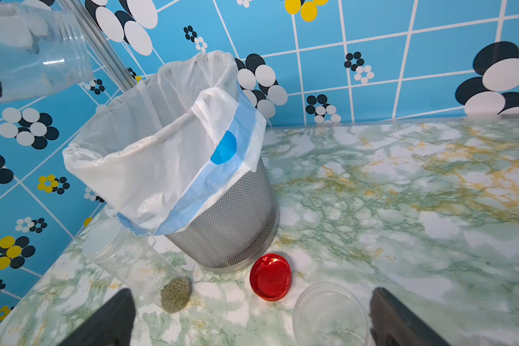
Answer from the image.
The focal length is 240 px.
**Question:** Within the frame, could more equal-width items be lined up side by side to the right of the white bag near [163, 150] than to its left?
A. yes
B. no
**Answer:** A

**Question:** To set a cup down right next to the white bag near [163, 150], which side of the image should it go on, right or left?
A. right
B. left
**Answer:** B

